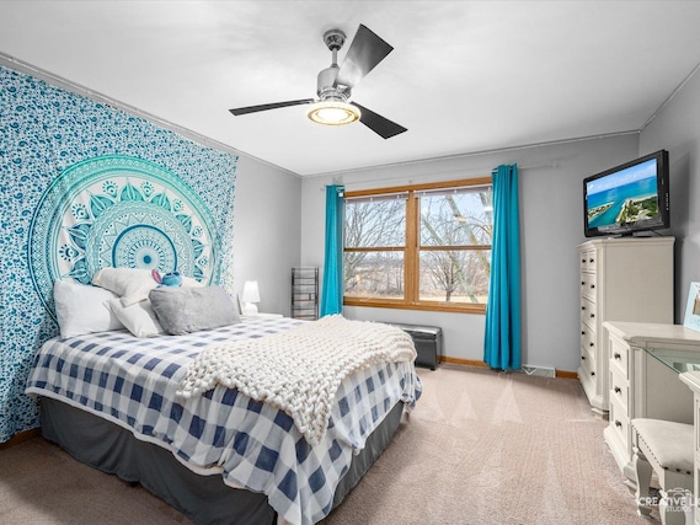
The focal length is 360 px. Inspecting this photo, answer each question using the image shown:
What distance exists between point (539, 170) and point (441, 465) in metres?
3.33

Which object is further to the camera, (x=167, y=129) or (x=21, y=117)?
(x=167, y=129)

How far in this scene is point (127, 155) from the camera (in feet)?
9.76

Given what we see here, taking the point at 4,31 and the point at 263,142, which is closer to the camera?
the point at 4,31

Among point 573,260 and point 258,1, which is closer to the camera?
point 258,1

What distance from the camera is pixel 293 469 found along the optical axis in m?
1.37

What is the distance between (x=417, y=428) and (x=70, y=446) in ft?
7.73

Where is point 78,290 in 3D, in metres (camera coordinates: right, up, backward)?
(-1.92, -0.20, -2.46)

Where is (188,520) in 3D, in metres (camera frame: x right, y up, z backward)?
(-0.77, -1.24, -1.69)

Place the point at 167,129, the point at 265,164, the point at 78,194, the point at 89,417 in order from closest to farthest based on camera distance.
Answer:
the point at 89,417 < the point at 78,194 < the point at 167,129 < the point at 265,164

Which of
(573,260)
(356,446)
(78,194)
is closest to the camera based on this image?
(356,446)

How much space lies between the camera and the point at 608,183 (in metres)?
3.26

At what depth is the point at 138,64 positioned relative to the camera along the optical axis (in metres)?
2.35

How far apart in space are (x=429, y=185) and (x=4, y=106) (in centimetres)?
403

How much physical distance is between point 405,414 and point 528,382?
1.66m

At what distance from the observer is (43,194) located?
243cm

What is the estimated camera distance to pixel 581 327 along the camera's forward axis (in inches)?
148

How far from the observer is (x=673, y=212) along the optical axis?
296 centimetres

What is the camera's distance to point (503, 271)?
13.4 ft

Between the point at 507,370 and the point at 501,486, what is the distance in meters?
2.33

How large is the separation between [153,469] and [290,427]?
1017mm

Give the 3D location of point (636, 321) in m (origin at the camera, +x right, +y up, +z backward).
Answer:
(2.23, -0.46, -2.87)

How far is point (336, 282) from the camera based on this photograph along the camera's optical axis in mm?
5063
